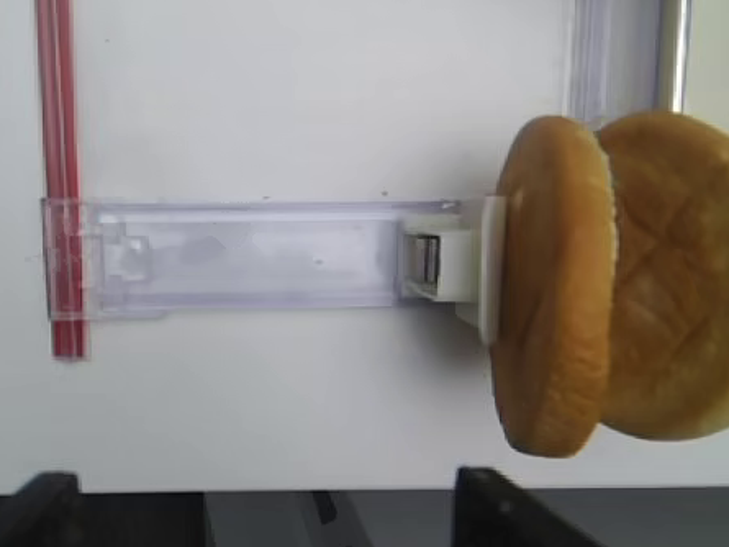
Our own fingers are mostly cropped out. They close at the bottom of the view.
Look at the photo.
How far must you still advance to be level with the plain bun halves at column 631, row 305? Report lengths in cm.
About 10.7 centimeters
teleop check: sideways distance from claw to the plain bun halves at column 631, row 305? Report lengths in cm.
Right by 10.2 centimeters
